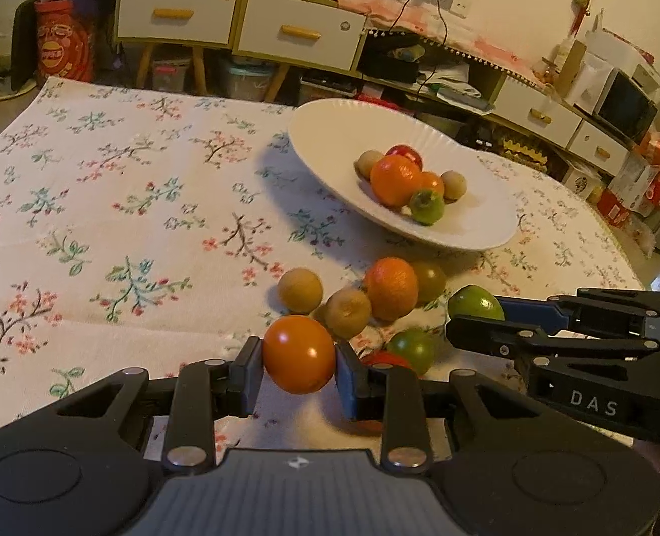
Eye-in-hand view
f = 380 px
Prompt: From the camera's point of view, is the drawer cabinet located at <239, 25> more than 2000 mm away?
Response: Nope.

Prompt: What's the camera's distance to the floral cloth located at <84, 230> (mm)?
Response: 198

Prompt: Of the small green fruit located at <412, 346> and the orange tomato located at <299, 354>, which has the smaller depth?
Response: orange tomato

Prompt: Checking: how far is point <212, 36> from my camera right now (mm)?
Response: 912

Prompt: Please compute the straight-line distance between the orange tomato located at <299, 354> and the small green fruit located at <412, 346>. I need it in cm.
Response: 7.9

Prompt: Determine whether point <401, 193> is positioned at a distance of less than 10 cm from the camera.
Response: Nope.

